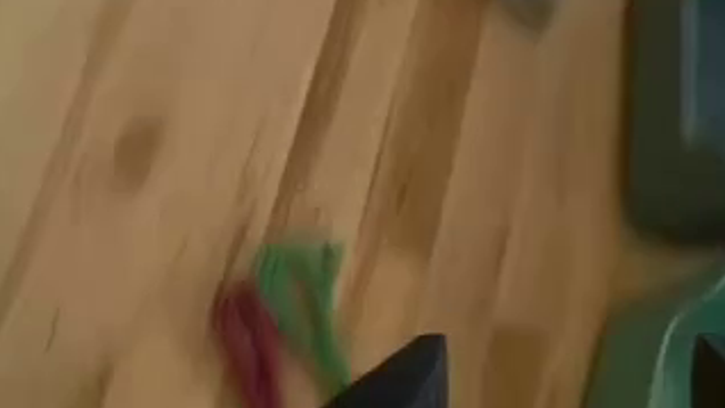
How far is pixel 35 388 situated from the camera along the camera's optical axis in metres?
0.332

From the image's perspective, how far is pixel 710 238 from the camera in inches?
15.51

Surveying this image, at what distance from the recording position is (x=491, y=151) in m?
0.434

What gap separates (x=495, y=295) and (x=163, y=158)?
18.7cm

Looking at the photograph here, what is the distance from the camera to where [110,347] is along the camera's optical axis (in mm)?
344

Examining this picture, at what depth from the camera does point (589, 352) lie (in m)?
0.426

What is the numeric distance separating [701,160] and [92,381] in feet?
1.023

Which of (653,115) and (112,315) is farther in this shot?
(653,115)

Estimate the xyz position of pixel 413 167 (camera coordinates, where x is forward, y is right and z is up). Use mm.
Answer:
(414, 30, 20)

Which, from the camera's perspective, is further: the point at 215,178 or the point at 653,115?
the point at 653,115

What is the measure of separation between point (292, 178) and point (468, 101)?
4.61 inches

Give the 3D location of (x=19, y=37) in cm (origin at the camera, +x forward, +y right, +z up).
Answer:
(36.2, -14.7, 7.3)

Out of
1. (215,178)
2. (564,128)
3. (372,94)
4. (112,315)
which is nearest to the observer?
(112,315)

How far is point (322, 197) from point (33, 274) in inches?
5.19

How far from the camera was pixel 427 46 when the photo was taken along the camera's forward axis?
17.11 inches

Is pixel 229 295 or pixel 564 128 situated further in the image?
pixel 564 128

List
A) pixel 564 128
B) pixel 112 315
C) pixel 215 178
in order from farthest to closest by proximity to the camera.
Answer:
pixel 564 128 → pixel 215 178 → pixel 112 315

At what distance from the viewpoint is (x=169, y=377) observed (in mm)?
349

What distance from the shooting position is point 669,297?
0.373 meters

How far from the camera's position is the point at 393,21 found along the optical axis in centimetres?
43.0

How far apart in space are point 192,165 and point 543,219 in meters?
0.199

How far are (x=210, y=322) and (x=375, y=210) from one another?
0.329 ft

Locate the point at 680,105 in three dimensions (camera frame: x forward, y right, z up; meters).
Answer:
(0.400, 0.181, 0.057)
